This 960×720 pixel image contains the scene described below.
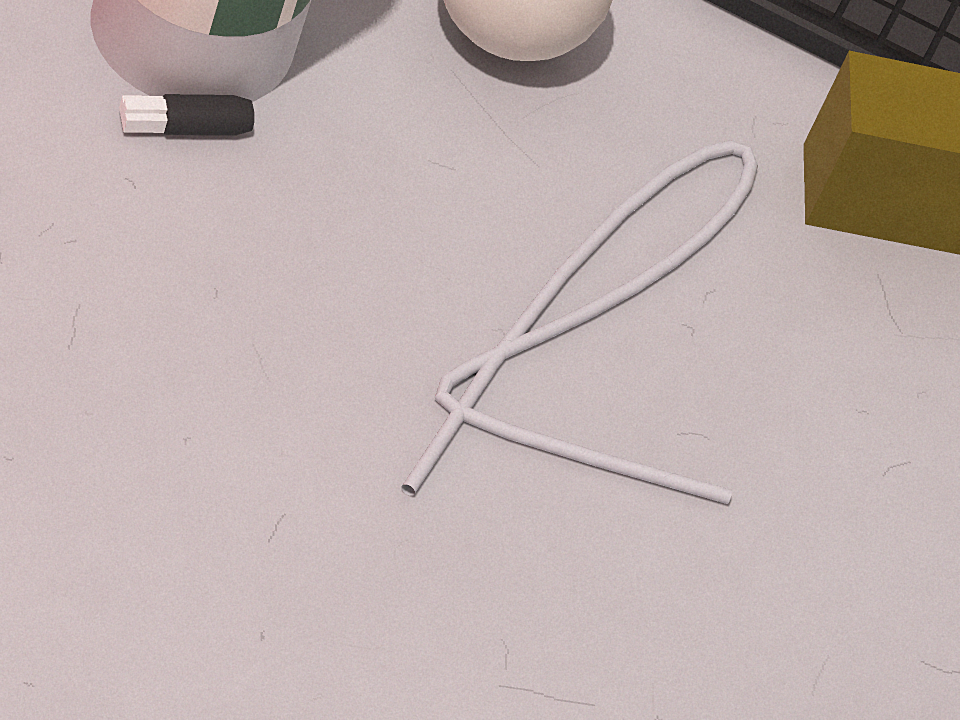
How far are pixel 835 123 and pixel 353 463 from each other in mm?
236

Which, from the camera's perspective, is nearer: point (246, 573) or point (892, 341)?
point (246, 573)

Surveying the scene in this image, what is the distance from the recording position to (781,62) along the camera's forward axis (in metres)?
1.43

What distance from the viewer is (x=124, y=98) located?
1.33m

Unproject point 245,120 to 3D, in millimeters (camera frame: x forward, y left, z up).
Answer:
(1334, 84, 86)

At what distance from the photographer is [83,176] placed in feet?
4.31

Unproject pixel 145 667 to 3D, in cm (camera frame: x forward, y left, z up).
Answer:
(119.6, 10.7, -9.9)

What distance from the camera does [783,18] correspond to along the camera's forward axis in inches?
56.39

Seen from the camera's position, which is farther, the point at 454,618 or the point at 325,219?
the point at 325,219

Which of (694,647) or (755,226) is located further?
(755,226)

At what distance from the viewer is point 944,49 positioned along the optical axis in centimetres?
143.6

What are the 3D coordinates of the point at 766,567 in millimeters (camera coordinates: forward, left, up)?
(1283, -99, -71)

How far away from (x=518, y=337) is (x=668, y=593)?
11.1cm

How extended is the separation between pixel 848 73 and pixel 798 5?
0.258 feet

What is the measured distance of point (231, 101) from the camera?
133.5 centimetres

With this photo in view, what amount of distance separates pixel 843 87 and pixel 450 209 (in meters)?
0.15

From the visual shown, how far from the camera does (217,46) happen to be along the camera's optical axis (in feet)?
4.33

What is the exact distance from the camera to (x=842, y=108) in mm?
1363

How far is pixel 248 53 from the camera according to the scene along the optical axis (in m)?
1.33

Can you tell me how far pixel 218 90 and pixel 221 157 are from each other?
25mm

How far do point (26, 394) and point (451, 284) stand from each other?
0.17 metres
